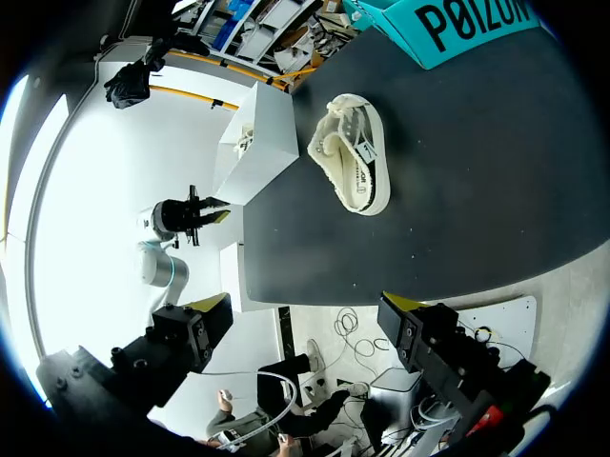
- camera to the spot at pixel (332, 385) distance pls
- 1235 millimeters.
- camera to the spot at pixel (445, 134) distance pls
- 231 millimeters.
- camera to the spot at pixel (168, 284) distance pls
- 444 millimeters.
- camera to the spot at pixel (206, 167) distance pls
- 1558 millimeters.
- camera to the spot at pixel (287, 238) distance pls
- 533 millimeters.
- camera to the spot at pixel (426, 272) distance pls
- 250 millimeters.
